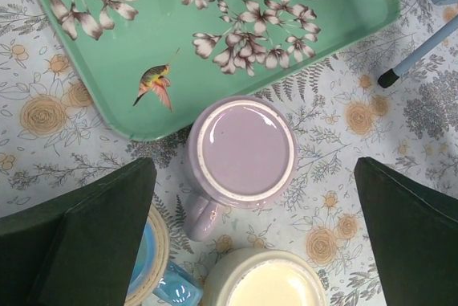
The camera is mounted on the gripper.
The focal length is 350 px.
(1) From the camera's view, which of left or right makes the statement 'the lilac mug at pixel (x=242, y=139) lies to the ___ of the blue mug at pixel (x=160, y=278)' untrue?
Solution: left
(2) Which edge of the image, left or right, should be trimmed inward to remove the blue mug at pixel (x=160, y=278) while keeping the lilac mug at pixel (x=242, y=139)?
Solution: left
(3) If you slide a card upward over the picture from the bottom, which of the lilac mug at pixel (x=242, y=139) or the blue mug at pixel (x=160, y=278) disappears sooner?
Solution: the blue mug
